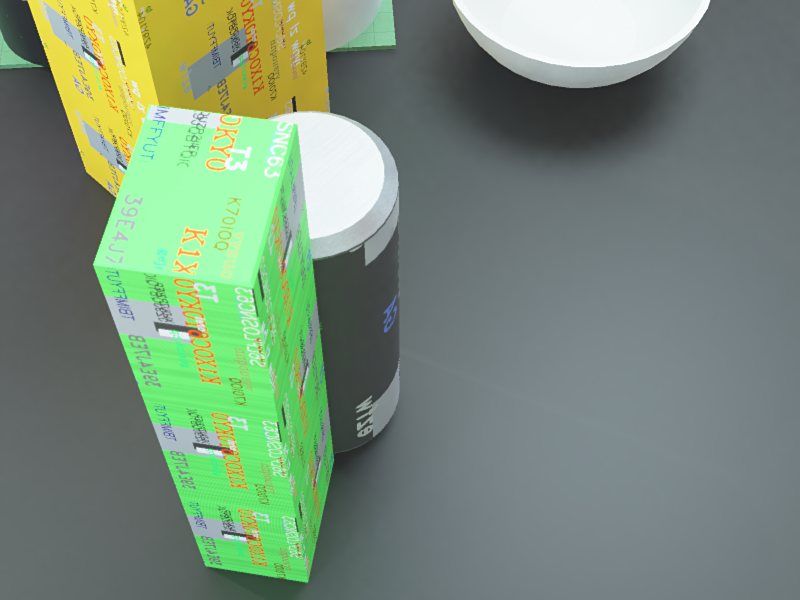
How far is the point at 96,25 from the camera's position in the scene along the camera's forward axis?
41.5 centimetres

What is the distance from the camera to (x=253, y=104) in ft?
1.52

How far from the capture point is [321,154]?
366 mm

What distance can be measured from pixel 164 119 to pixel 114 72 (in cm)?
14.1

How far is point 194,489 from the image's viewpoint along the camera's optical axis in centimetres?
38.2

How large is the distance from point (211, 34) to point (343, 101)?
0.452 ft

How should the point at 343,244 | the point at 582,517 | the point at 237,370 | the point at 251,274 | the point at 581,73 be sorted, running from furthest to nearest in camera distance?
the point at 581,73, the point at 582,517, the point at 343,244, the point at 237,370, the point at 251,274

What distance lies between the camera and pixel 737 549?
44.4 centimetres

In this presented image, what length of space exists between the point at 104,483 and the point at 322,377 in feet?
0.35

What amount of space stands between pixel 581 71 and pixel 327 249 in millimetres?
199

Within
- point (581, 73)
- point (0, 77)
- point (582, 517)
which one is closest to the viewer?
point (582, 517)

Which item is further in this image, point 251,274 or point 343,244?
point 343,244

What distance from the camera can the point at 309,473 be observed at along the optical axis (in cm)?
40.4

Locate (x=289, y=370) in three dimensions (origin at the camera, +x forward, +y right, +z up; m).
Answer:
(0.339, -0.029, -0.019)

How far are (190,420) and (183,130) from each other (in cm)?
8.3

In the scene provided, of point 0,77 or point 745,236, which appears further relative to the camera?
point 0,77

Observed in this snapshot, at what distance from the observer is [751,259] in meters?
0.51

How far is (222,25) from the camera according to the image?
1.380ft

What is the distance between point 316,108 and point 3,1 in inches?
5.72

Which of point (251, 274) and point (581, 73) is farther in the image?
point (581, 73)

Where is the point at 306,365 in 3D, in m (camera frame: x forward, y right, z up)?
(0.367, -0.027, -0.019)

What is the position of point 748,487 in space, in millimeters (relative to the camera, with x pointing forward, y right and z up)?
(456, 124, -67)

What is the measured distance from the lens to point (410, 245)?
51.2 cm
